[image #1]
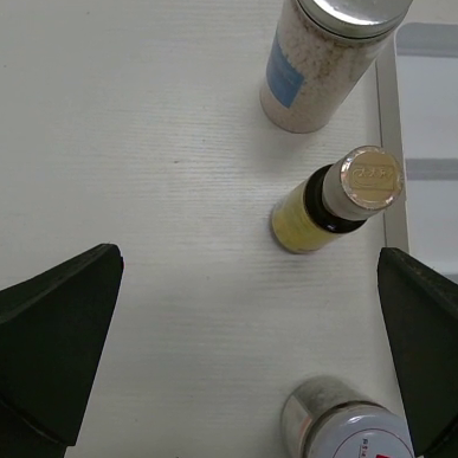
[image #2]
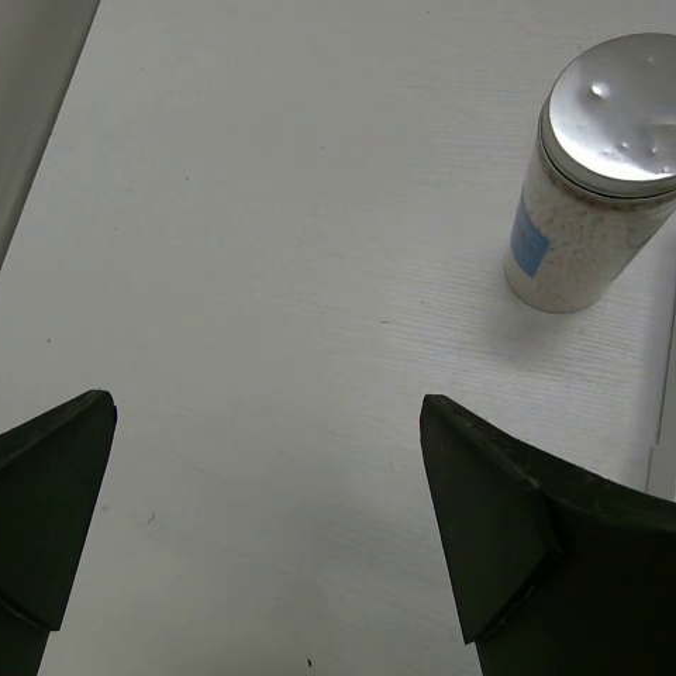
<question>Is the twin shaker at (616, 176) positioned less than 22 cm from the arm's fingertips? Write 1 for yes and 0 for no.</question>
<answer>1</answer>
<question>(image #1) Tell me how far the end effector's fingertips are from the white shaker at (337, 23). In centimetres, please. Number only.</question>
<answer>12.1</answer>
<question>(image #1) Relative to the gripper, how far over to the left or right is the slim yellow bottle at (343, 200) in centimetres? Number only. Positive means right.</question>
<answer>3.8</answer>
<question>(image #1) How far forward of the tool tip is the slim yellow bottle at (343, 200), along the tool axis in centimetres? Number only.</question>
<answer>4.2</answer>
